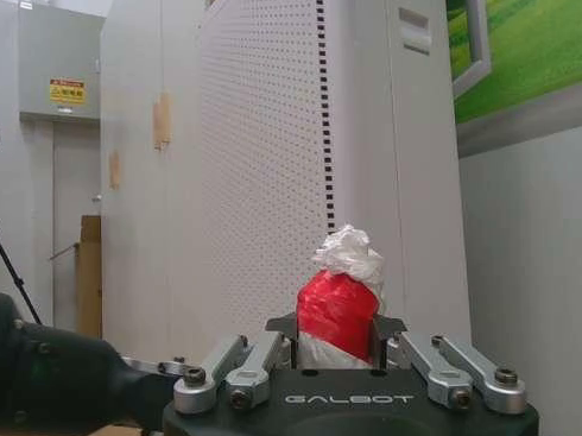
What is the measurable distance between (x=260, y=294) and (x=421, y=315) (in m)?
0.290

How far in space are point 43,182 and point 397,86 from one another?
2.607 metres

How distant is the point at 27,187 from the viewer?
275.0 cm

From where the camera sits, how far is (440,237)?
0.772 metres

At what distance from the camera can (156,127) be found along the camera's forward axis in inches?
61.17

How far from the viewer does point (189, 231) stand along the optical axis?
128.4 cm

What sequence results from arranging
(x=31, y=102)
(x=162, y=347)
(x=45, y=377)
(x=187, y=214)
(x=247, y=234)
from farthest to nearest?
(x=31, y=102) > (x=162, y=347) > (x=187, y=214) > (x=247, y=234) > (x=45, y=377)

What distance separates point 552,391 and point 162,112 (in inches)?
51.63

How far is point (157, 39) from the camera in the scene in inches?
61.01

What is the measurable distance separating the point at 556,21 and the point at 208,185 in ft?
2.682

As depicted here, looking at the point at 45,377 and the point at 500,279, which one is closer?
the point at 45,377

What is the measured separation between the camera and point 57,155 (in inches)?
111.70

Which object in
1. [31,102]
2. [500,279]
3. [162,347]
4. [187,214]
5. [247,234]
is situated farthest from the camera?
[31,102]

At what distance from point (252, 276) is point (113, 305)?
1.541 meters

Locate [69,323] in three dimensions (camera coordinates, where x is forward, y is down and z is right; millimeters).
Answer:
(2728, 615, -1283)

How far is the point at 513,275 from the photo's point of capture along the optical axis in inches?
39.33

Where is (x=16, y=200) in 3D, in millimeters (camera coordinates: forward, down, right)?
(2718, -102, -1578)

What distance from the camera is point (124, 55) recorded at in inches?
77.84

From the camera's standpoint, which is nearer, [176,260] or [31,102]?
[176,260]

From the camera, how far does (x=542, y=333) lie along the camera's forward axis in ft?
3.090

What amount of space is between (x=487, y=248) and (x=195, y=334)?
0.756m

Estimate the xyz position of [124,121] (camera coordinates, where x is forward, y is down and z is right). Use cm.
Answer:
(198.1, -40.4, -70.1)

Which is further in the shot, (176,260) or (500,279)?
(176,260)
